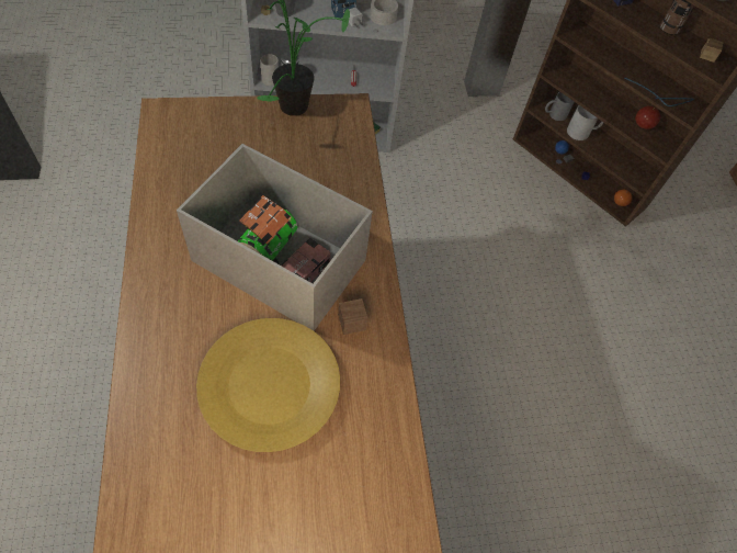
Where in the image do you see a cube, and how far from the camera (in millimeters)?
(352, 316), 1190 millimeters

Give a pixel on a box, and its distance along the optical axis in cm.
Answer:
[265,218], 117.5 cm

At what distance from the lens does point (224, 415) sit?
1105 millimetres

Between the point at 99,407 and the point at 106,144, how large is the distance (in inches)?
45.29

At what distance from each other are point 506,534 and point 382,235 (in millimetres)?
1094

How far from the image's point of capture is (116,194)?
244.0 centimetres

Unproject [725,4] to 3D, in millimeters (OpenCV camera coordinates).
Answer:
(1059, -805, 1872)

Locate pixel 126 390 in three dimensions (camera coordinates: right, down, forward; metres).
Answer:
(-0.440, 0.206, 1.126)

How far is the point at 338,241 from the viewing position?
51.46 inches

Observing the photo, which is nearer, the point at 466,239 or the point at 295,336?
the point at 295,336

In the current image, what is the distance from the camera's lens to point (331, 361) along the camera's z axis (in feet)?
3.828

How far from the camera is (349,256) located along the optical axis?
3.875 feet

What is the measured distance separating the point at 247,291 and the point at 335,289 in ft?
0.594

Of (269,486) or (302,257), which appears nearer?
(269,486)

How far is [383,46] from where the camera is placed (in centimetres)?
242.1

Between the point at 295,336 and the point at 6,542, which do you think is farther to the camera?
the point at 6,542

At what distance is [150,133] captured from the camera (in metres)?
1.454

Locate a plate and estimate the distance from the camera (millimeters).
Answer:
(268, 385), 1149 millimeters

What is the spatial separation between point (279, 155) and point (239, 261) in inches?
15.33

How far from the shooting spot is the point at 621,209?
8.499 ft
